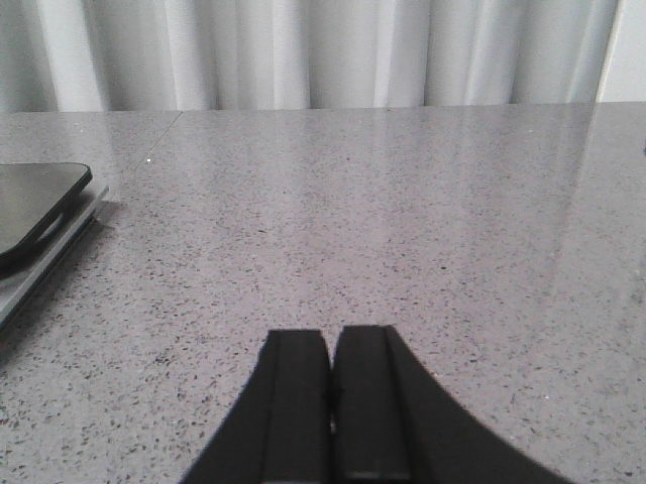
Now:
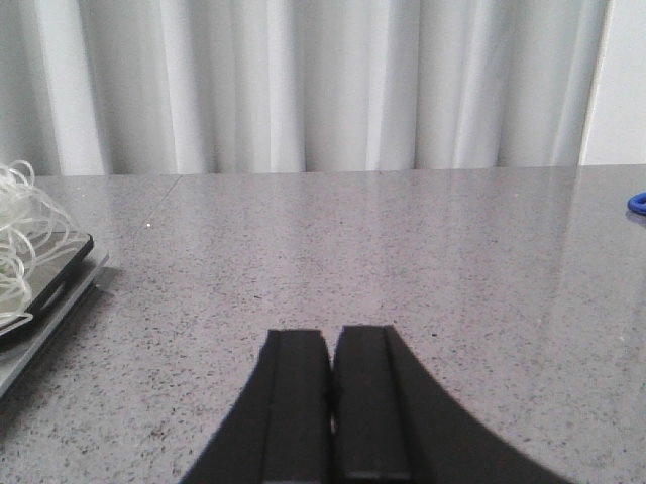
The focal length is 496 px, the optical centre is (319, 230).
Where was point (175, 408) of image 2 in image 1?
[179, 336]
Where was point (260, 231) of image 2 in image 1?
[264, 167]
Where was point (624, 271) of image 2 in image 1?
[641, 206]
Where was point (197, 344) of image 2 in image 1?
[201, 275]
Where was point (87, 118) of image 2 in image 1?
[82, 50]
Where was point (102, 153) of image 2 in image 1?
[99, 88]
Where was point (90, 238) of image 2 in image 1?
[88, 170]
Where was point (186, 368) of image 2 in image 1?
[190, 298]
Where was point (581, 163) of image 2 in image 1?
[599, 100]
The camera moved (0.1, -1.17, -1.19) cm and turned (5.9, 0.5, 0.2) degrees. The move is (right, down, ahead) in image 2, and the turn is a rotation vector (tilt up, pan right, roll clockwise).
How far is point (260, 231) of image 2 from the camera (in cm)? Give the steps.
Same point in image 1: (264, 167)
Lens distortion: small
Corrected for the turn = (264, 167) rotated by (-5.9, -0.5, -0.2) degrees = (260, 219)
Parallax in y = 219 - 231 = -12 px
Pixels from centre = 219 - 230 = -11 px
Depth = (focal length · move down - pixels from centre · move ahead) / parallax = (496 · (-1.17) - (-11) · (-1.19)) / (-12) = (-580.32 - 13.09) / (-12) = -593.41 / (-12) = 49.5 cm
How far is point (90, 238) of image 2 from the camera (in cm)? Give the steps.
Same point in image 1: (88, 170)
Lens distortion: small
Corrected for the turn = (88, 170) rotated by (-5.9, -0.5, -0.2) degrees = (84, 222)
Parallax in y = 222 - 238 = -16 px
Pixels from centre = 222 - 230 = -8 px
Depth = (focal length · move down - pixels from centre · move ahead) / parallax = (496 · (-1.17) - (-8) · (-1.19)) / (-16) = (-580.32 - 9.52) / (-16) = -589.84 / (-16) = 36.9 cm
